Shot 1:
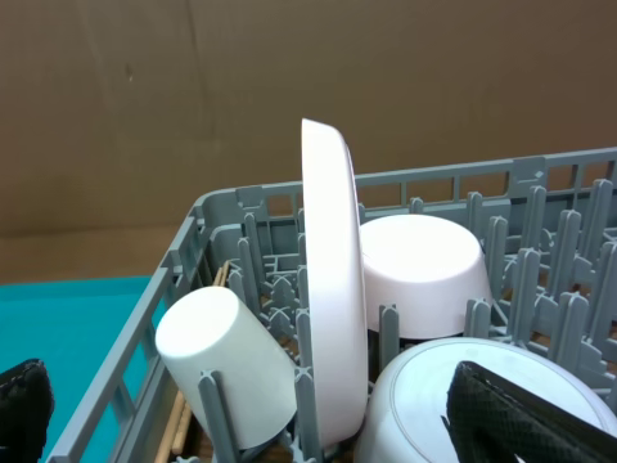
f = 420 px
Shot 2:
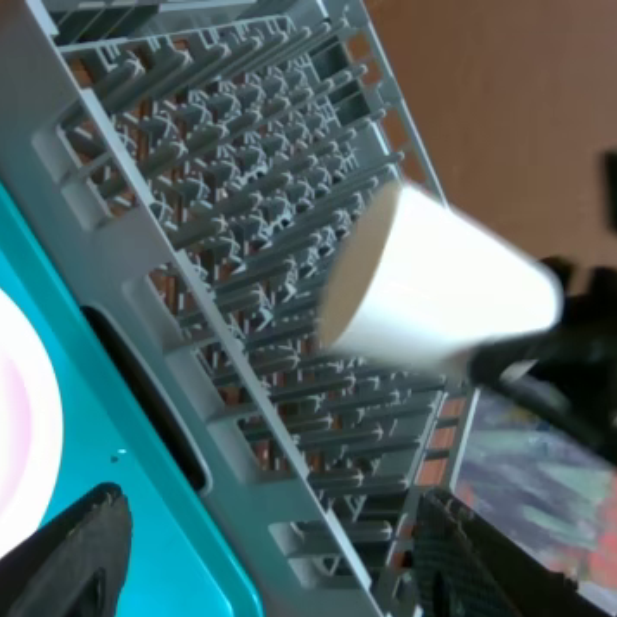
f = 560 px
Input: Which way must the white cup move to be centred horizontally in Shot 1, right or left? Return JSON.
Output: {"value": "right"}
